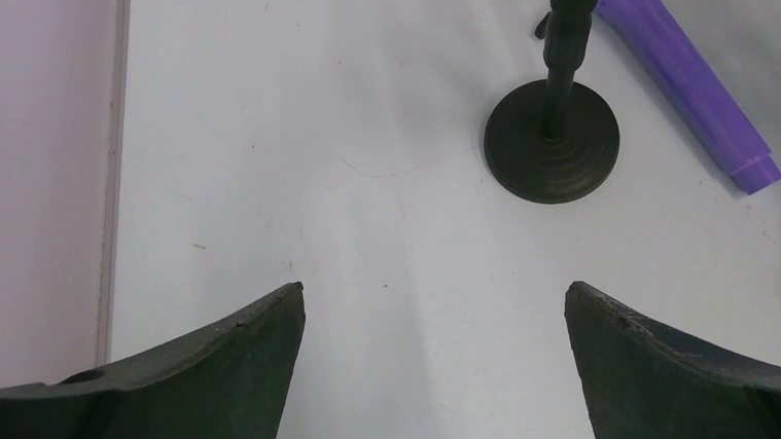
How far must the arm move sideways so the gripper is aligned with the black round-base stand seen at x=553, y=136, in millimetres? 92 mm right.
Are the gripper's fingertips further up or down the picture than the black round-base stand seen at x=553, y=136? Down.
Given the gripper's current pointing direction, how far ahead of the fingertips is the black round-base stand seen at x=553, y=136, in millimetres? 204 mm.
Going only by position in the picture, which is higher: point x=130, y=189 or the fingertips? Point x=130, y=189.
